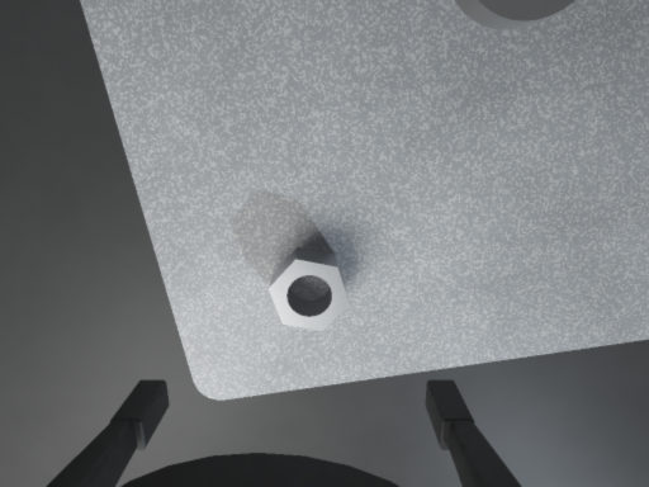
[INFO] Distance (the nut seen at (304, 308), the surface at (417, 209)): 8.4 centimetres
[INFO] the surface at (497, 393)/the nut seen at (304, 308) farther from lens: the surface at (497, 393)
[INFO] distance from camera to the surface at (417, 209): 22.0 centimetres
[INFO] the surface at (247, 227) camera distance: 22.1 centimetres
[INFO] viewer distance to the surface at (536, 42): 19.6 centimetres
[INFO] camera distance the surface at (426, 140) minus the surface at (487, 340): -3.7 centimetres
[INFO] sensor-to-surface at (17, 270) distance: 22.6 centimetres
